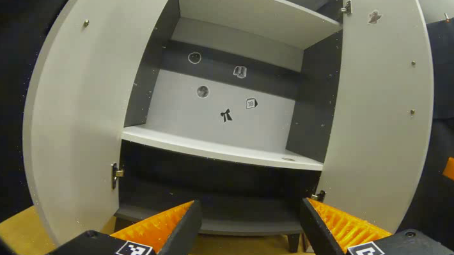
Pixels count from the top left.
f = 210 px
How much farther away does the cabinet seen at <228, 136> sit than the surface at <235, 158> in cm?
Answer:
25.8 centimetres
Which is farther from the spot the photo was taken from, the surface at <255, 60> or the surface at <267, 249>?
Answer:
the surface at <255, 60>
which of the surface at <180, 121> and the surface at <104, 22> does the camera see from farther away
Answer:
the surface at <180, 121>
